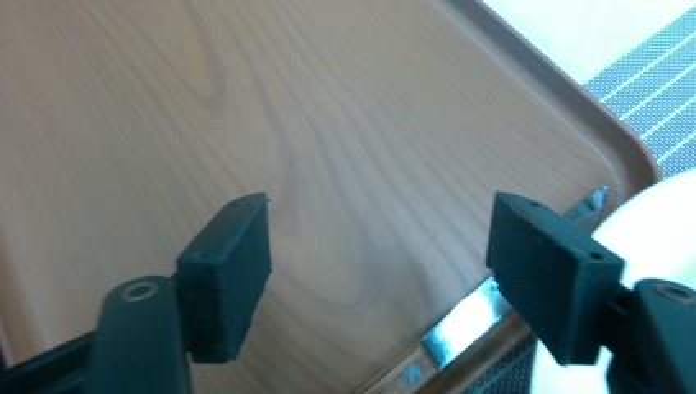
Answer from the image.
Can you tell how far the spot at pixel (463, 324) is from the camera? 5.7 inches
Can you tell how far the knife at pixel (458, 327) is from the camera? 5.7 inches
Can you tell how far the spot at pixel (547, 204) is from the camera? 6.4 inches
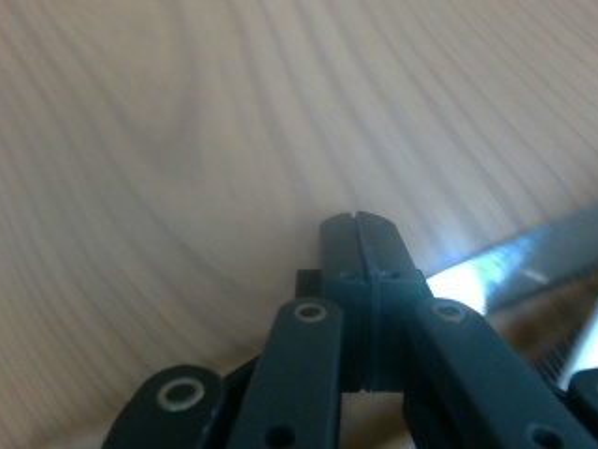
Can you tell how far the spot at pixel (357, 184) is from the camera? 4.5 inches
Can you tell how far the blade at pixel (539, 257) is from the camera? 4.3 inches
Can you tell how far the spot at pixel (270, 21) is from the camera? 4.8 inches
